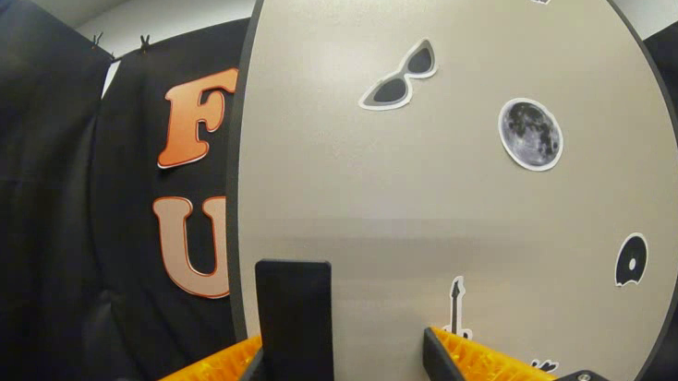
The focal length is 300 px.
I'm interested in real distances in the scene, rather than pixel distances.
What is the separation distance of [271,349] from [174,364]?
38.62 inches

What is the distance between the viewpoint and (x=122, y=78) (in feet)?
2.745

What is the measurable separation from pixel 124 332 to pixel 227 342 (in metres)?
0.377

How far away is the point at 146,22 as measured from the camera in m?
0.933

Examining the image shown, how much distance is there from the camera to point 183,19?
0.911 metres

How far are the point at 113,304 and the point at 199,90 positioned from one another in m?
0.798

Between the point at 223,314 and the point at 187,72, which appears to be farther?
the point at 187,72

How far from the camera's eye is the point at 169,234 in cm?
74.1

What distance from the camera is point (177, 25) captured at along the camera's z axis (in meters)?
0.904

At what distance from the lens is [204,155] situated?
75.1 cm

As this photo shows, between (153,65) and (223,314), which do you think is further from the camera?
(153,65)

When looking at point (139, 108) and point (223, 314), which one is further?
point (139, 108)

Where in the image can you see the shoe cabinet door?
(458, 214)

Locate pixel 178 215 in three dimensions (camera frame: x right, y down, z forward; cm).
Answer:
(-43.7, 7.1, 74.1)

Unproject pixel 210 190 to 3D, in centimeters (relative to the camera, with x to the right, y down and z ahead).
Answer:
(-33.3, -0.4, 73.3)

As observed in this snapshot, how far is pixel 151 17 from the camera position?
93.9 cm

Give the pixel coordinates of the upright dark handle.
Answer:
(296, 354)

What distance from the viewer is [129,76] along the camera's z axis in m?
0.846

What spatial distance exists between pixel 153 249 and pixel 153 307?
0.706ft
